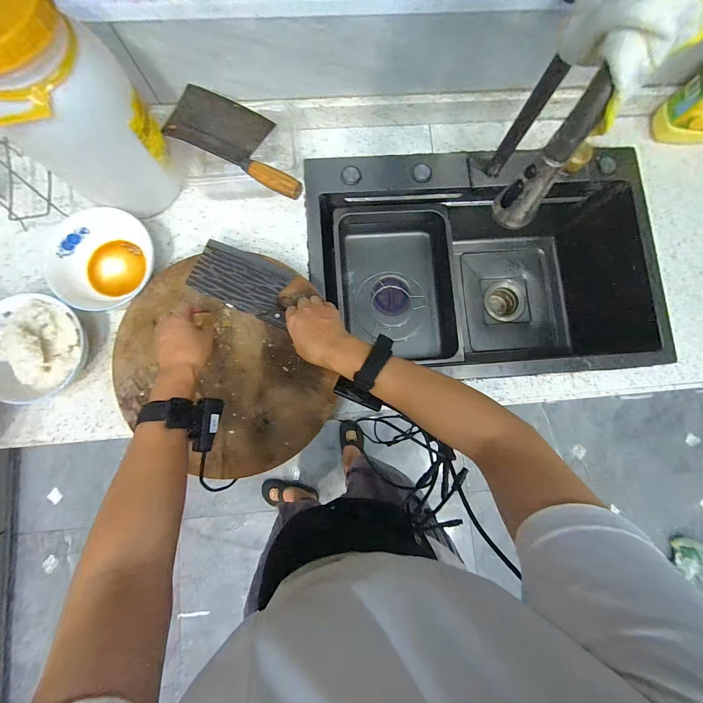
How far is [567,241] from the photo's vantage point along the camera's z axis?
2.555 ft

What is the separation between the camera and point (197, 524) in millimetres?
1265

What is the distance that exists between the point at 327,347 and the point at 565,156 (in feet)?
1.079

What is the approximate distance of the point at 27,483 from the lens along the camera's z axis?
1.222 m

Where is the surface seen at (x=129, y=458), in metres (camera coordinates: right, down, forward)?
(-0.238, 0.115, 0.332)

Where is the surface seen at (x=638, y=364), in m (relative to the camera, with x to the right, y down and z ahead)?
(0.545, 0.026, 0.589)

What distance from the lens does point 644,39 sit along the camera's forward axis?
23.5 centimetres

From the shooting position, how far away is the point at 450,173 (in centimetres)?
61.0

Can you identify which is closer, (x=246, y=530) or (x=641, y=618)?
(x=641, y=618)

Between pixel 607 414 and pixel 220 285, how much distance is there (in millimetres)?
1687

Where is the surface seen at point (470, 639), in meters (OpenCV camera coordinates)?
(0.075, 0.182, 0.196)

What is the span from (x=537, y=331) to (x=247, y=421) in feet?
2.487

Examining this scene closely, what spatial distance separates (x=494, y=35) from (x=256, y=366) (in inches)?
25.80

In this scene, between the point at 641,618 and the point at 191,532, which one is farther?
the point at 191,532

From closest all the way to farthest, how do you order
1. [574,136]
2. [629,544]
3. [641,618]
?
[641,618]
[629,544]
[574,136]

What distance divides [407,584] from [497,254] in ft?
2.684

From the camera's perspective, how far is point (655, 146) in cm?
64.0

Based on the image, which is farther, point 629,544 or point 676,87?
point 676,87

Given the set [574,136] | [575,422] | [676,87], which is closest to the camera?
[574,136]

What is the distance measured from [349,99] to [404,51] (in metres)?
0.116

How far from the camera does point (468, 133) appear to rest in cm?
61.8

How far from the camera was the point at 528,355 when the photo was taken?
0.820m

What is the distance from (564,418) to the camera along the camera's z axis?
4.628 ft
